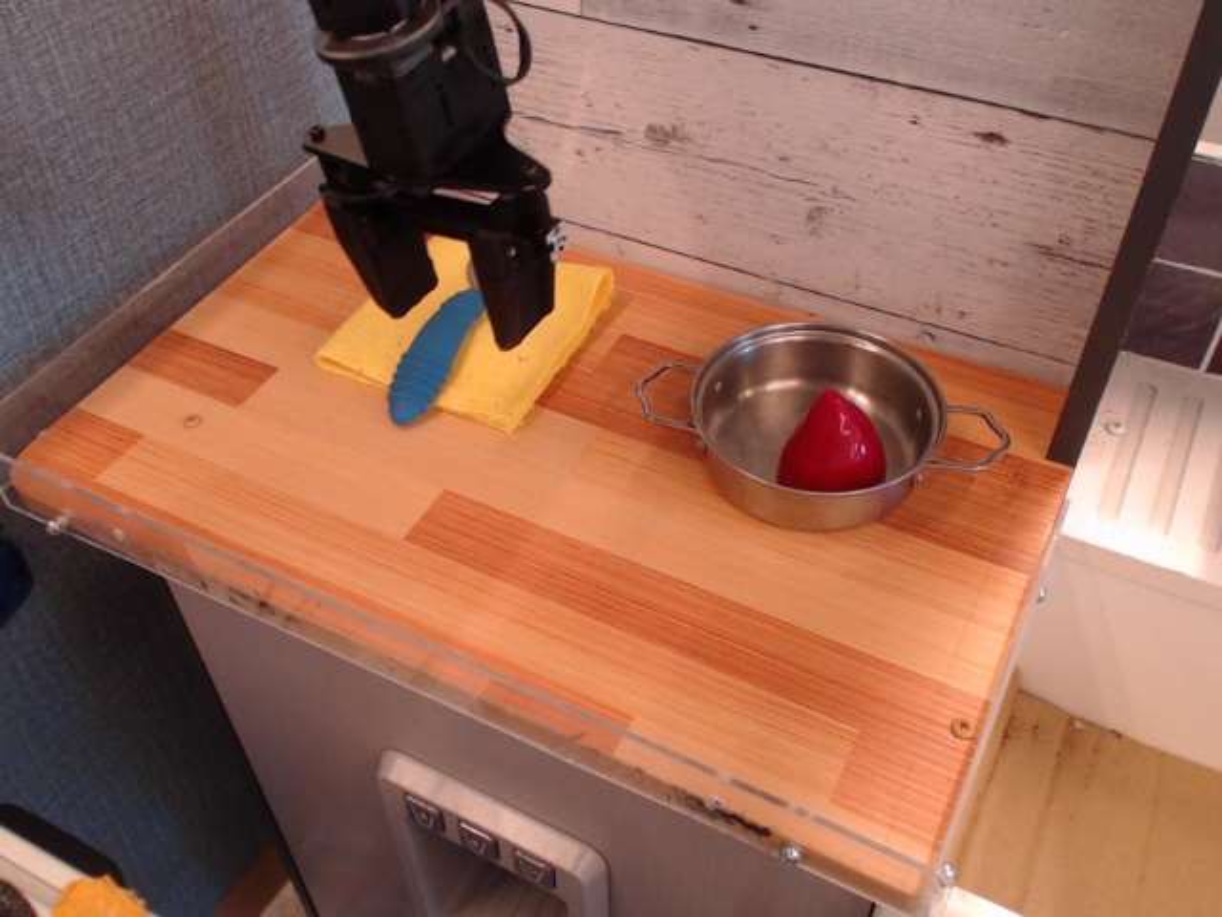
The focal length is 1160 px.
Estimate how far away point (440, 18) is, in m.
0.345
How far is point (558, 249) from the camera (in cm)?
37.4
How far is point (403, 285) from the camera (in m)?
0.430
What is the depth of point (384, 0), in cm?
33.2
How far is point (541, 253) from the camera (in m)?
0.372
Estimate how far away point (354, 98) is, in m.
0.360
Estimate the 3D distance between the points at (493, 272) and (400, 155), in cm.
4.6
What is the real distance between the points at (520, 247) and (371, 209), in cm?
6.5
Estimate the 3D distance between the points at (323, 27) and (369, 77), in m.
0.019
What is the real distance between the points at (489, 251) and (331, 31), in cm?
7.9
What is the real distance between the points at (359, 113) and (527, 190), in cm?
6.0
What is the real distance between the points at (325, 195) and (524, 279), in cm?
8.0
